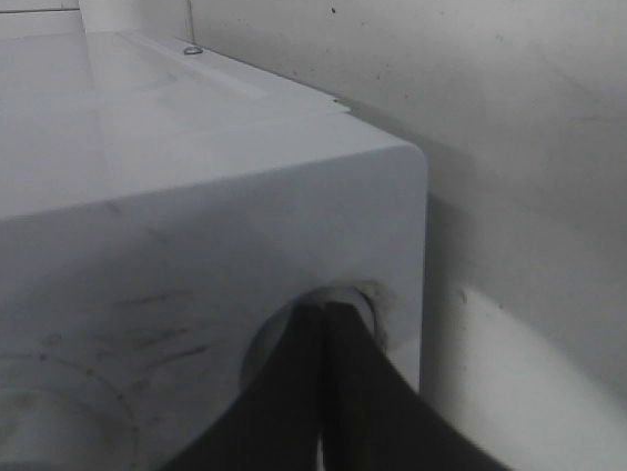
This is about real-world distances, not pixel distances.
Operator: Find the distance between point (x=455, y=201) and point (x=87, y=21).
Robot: about 76.7 centimetres
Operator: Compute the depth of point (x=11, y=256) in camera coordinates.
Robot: about 8.7 centimetres
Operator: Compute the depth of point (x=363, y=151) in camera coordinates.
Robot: about 11.0 centimetres
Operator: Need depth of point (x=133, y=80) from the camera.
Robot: about 18.4 centimetres
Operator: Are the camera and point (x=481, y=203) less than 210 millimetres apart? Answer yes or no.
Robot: yes
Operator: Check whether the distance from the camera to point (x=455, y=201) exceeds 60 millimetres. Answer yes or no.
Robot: yes
